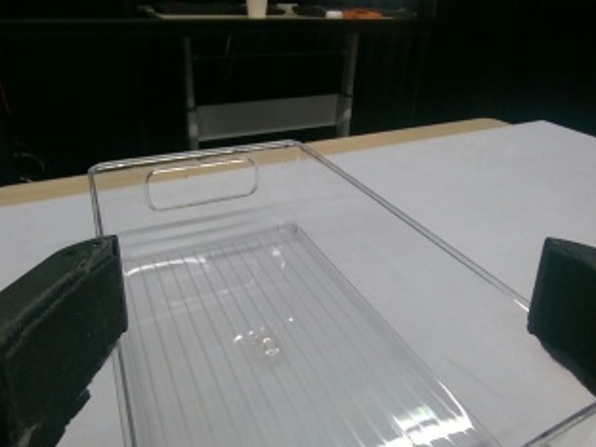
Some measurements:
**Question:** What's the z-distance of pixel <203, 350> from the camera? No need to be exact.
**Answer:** The camera is 25 centimeters from pixel <203, 350>.

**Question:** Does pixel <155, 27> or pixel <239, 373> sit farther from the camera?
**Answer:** Probably pixel <155, 27>.

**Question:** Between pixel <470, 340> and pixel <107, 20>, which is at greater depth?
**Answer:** Pixel <107, 20>, it's more distant.

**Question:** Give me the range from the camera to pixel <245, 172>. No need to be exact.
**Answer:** The camera is 47 centimeters from pixel <245, 172>.

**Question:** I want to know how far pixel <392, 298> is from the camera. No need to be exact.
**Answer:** Roughly 30 centimeters from the viewpoint.

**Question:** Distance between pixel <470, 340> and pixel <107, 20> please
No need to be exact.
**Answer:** About 136 centimeters apart.

